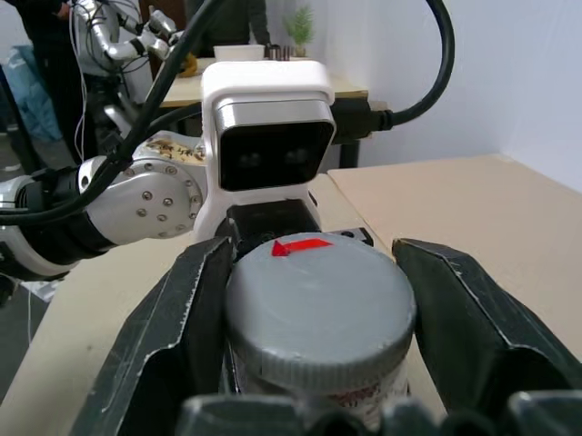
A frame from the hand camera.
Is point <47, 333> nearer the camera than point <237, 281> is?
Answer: No.
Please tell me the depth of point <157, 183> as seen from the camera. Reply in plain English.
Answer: The estimated depth of point <157, 183> from the camera is 8.0 inches.
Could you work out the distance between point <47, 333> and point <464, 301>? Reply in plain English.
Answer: The real-world distance between point <47, 333> and point <464, 301> is approximately 15.2 inches.
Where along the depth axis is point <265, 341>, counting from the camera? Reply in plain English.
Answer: The camera depth at point <265, 341> is 2.9 inches.
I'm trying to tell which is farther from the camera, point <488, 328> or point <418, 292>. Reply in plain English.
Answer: In terms of distance to the camera, between point <488, 328> and point <418, 292> the larger belongs to point <418, 292>.
